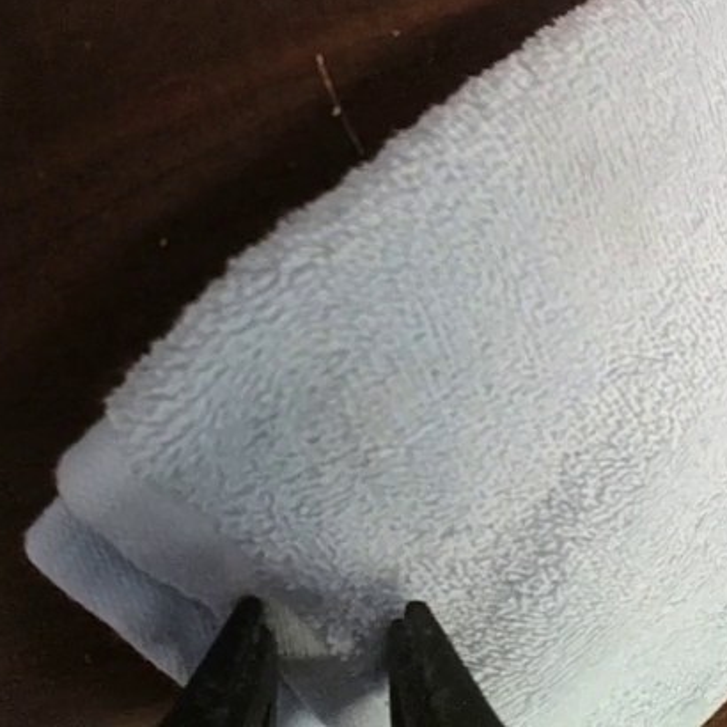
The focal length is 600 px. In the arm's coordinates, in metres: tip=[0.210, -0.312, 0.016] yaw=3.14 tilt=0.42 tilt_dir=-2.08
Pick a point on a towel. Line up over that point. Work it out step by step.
Towel: at (543, 382)
Going straight down, the gripper lands at: (333, 628)
Error right in the image ~ 0.036 m
Error up in the image ~ 0.042 m
Image right, in the arm's axes = (cos(yaw), sin(yaw)) = (cos(3.14), sin(3.14)) = (-1.000, 0.002)
Image up, in the arm's axes = (-sin(yaw), cos(yaw)) = (-0.002, -1.000)
Move = error right * image right + error up * image up = 0.036 * (-1.000, 0.002) + 0.042 * (-0.002, -1.000) = (-0.036, -0.042) m
Target = tip + move = (0.210, -0.312) + (-0.036, -0.042) = (0.174, -0.354) m
Length of the move = sqrt((-0.036)**2 + (-0.042)**2) = 0.055 m
Lined up already (within 0.02 m)? 0.055 >= 0.02, so no
